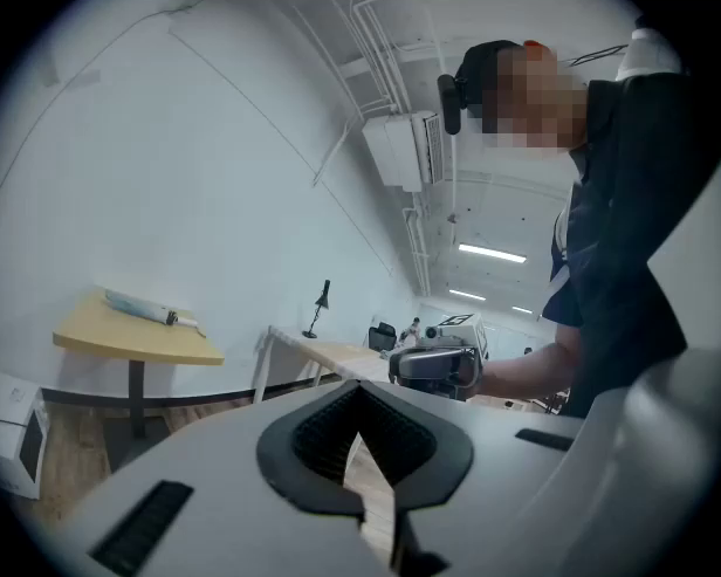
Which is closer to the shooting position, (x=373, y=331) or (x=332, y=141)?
(x=332, y=141)

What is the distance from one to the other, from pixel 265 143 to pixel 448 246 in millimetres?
4839

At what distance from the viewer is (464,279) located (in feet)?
19.597

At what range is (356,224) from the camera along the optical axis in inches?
87.98

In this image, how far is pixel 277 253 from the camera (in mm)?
1342

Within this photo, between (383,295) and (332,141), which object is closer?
(332,141)

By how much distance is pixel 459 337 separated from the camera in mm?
255

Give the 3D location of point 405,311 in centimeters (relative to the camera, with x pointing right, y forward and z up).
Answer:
(151.4, 581.5, -78.5)

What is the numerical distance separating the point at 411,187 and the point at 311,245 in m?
1.533

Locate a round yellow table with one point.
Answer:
[135,339]

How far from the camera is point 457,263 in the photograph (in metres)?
5.338

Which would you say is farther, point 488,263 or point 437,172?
point 488,263

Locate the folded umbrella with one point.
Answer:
[149,307]

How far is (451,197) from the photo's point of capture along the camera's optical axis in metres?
2.964

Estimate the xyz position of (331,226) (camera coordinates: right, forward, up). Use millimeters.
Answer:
(-307, 1840, 673)

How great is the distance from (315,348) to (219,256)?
0.899 metres

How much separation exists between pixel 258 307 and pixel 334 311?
1.084 m

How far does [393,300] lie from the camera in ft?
14.347

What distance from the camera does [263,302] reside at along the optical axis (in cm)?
132.7
